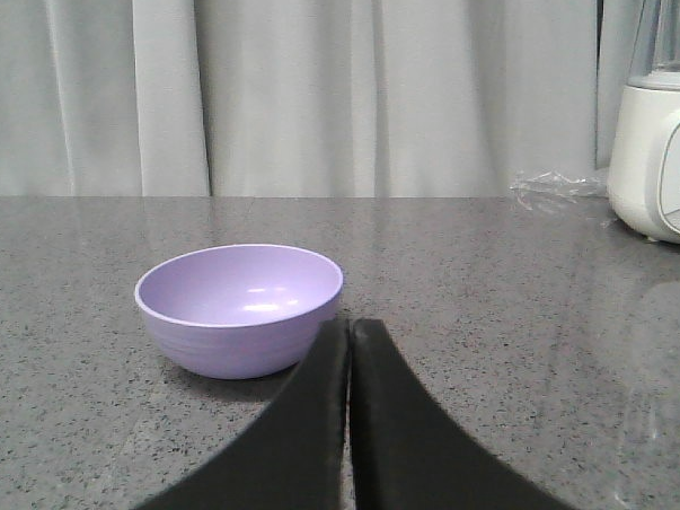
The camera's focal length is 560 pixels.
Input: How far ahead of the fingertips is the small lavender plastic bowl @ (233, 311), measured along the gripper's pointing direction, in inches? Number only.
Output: 10.3
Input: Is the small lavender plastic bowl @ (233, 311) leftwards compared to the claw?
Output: yes
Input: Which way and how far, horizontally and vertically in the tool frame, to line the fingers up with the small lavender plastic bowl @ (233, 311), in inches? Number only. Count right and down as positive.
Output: -3.3, 5.5
